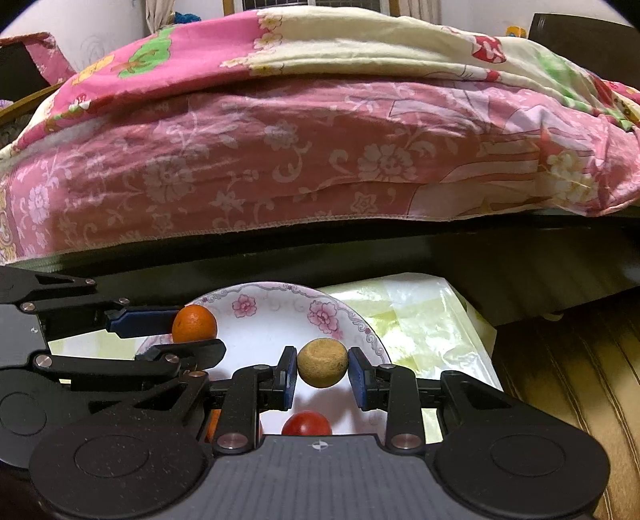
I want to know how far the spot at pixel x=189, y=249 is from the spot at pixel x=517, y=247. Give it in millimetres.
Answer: approx 302 millimetres
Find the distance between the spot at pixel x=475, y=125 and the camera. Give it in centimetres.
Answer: Roughly 18.3 centimetres.
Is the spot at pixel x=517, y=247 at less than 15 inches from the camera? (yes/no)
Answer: Yes.
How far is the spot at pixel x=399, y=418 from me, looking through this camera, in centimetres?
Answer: It's about 6.8 centimetres away.
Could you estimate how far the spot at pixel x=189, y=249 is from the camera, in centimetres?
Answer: It's roughly 22.6 centimetres from the lens.
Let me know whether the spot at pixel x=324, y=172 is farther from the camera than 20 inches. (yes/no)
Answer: No.
